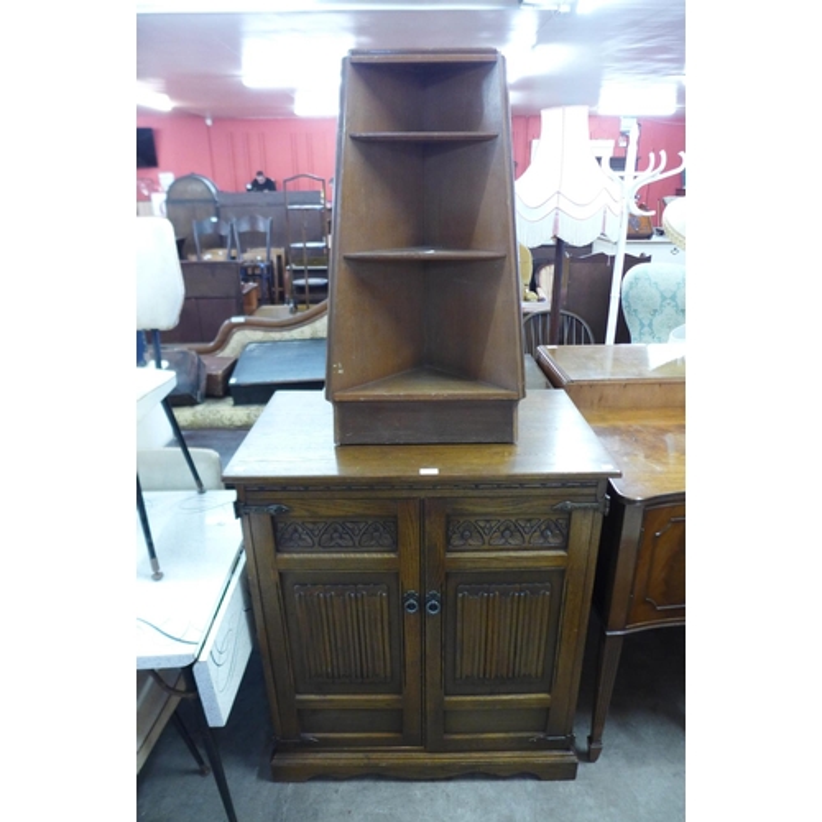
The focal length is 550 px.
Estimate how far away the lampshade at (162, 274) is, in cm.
123.2
